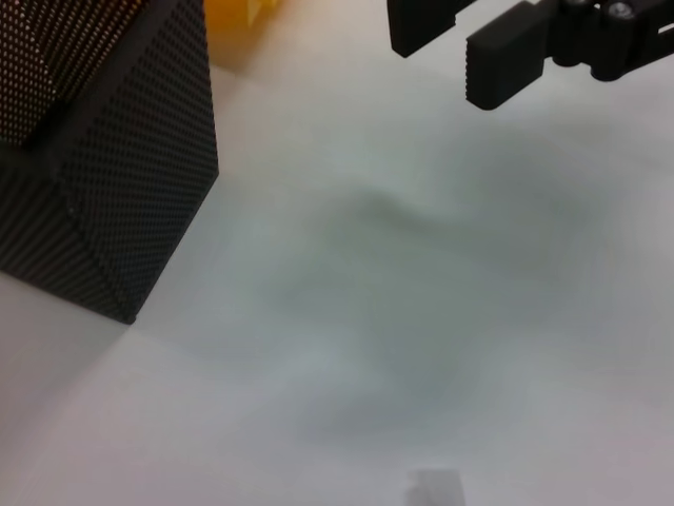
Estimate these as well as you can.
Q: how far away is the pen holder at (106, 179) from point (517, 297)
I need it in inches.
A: 6.3 in
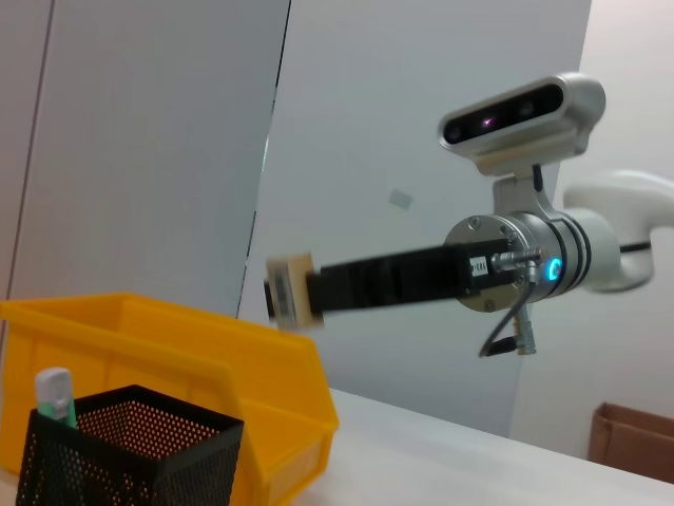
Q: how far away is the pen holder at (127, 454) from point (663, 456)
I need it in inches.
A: 124.8 in
